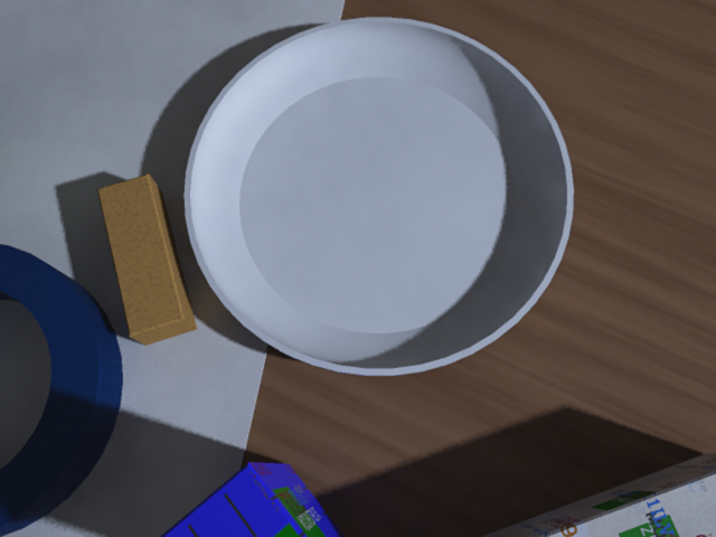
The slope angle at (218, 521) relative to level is 0°.
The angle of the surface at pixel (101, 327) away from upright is 0°.
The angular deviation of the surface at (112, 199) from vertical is 90°.
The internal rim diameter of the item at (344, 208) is 6 inches.
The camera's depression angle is 73°.
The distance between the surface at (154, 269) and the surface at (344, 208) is 3 inches.
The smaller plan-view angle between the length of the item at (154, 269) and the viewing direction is 14°.
